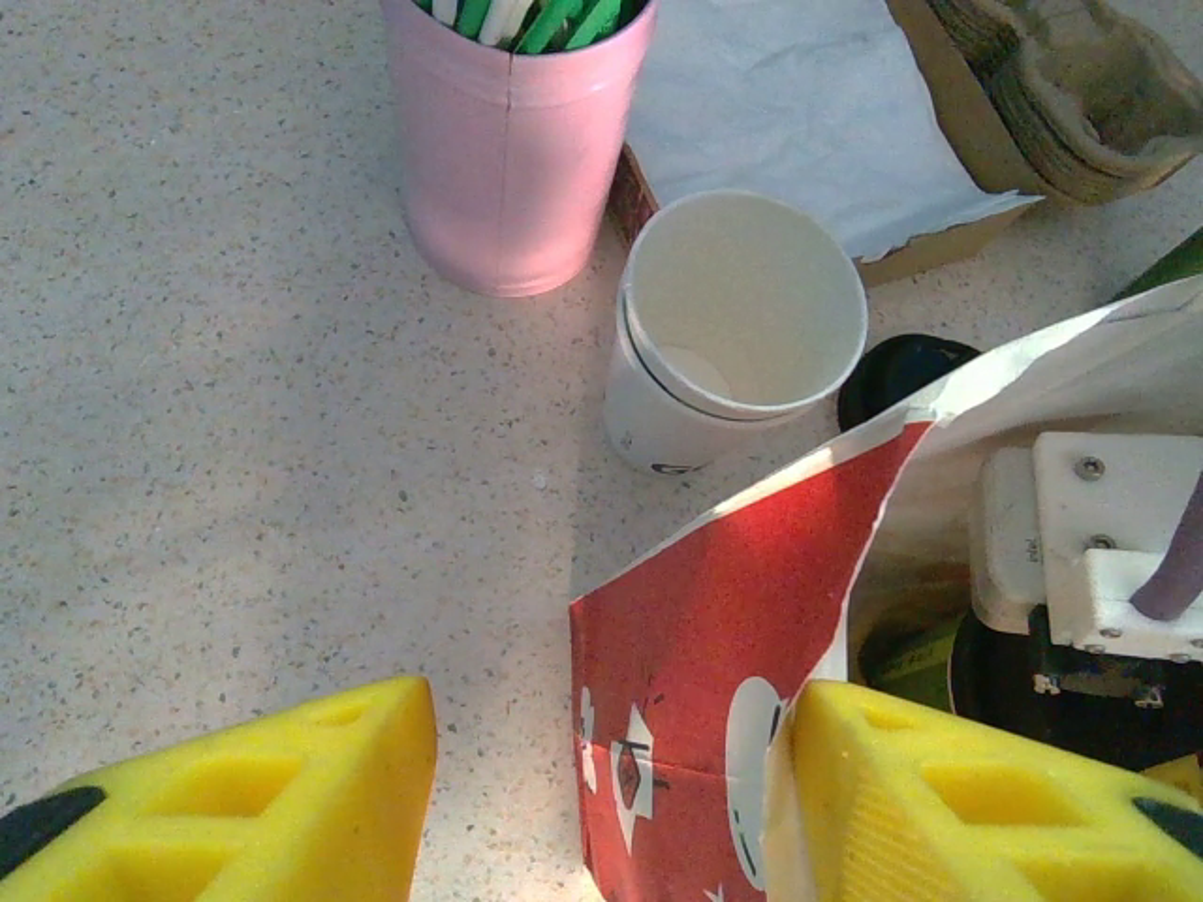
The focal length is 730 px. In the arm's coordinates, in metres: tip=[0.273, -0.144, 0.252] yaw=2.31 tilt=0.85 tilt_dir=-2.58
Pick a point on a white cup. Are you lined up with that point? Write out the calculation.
White cup: at (734, 329)
Where the gripper would land if lowered straight down: (508, 722)
Error right in the image ≈ 0.088 m
Error up in the image ≈ 0.165 m
Image right, in the arm's axes = (cos(yaw), sin(yaw)) = (cos(2.31), sin(2.31)) = (-0.674, 0.739)
Image up, in the arm's axes = (-sin(yaw), cos(yaw)) = (-0.739, -0.674)
Move = error right * image right + error up * image up = 0.088 * (-0.674, 0.739) + 0.165 * (-0.739, -0.674) = (-0.181, -0.046) m
Goal = tip + move = (0.273, -0.144) + (-0.181, -0.046) = (0.092, -0.190) m
Length of the move = sqrt((-0.181)^2 + (-0.046)^2) = 0.187 m
Lined up (within 0.02 m)? 0.187 >= 0.02, so no
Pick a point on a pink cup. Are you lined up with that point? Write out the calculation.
Pink cup: at (512, 158)
Where the gripper would land if lowered straight down: (508, 722)
Error right in the image ≈ -0.014 m
Error up in the image ≈ 0.204 m
Image right, in the arm's axes = (cos(yaw), sin(yaw)) = (cos(2.31), sin(2.31)) = (-0.674, 0.739)
Image up, in the arm's axes = (-sin(yaw), cos(yaw)) = (-0.739, -0.674)
Move = error right * image right + error up * image up = -0.014 * (-0.674, 0.739) + 0.204 * (-0.739, -0.674) = (-0.141, -0.148) m
Goal = tip + move = (0.273, -0.144) + (-0.141, -0.148) = (0.132, -0.292) m
Length of the move = sqrt((-0.141)^2 + (-0.148)^2) = 0.204 m
Lined up (within 0.02 m)? 0.204 >= 0.02, so no
